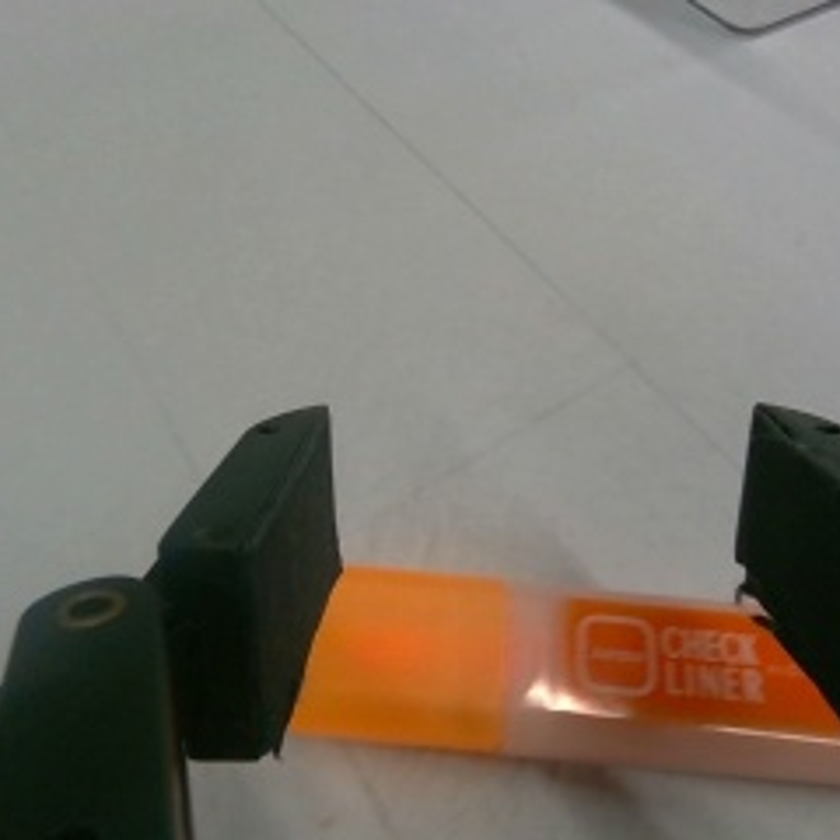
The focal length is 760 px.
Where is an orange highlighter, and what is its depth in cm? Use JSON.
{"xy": [463, 663], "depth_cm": 11.8}
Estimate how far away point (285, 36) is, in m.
0.249
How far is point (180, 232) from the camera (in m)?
0.198
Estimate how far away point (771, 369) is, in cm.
17.1
